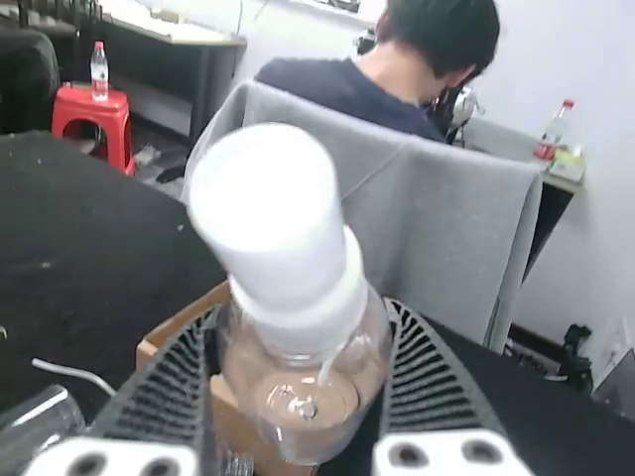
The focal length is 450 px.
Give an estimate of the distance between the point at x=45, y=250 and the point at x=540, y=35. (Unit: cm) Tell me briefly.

Roughly 172 cm.

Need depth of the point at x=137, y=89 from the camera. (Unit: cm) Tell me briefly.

Looks like 235 cm.

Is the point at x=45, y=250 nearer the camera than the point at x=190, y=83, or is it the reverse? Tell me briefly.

The point at x=45, y=250, by the look of it.

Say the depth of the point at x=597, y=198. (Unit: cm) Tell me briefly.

I'd say 159 cm.

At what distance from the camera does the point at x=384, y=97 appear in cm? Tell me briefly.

68 cm.

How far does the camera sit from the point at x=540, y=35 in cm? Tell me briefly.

That's 160 cm.

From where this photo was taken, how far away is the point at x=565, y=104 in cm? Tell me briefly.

Looks like 163 cm.

